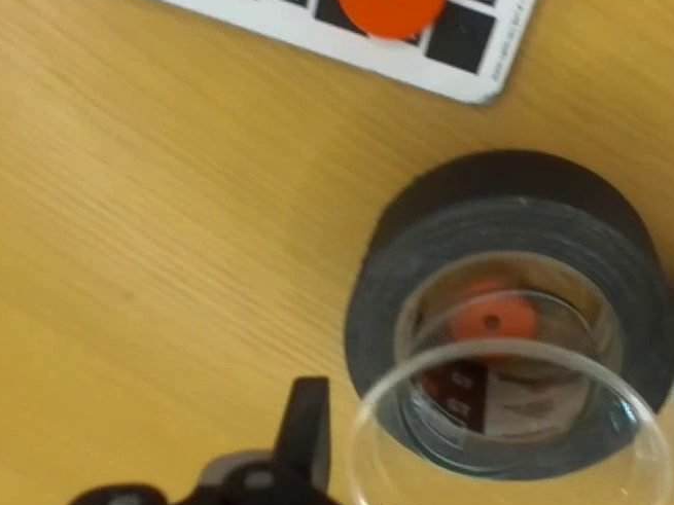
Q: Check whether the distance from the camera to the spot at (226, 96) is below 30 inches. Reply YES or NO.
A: YES
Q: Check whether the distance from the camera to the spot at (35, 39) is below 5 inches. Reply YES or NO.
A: NO
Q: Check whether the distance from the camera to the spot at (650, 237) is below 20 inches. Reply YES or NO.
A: YES
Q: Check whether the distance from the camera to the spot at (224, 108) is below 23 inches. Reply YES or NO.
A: YES
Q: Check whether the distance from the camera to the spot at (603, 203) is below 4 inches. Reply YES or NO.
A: NO
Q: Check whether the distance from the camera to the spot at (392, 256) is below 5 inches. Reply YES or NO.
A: NO
